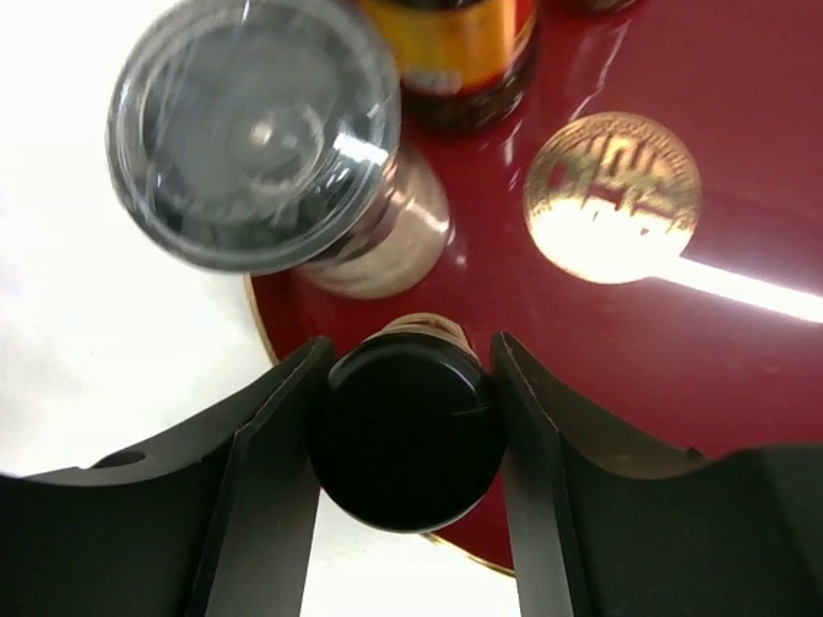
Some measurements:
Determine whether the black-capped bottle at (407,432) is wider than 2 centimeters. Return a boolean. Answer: True
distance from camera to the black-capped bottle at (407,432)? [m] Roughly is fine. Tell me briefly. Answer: The distance between the lens and the black-capped bottle at (407,432) is 0.12 meters.
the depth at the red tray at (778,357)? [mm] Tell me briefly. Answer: In camera coordinates, the red tray at (778,357) has a depth of 223 millimeters.
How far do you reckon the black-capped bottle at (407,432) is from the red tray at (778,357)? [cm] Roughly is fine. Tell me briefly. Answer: Going straight from the black-capped bottle at (407,432) to the red tray at (778,357) covers 18 centimeters.
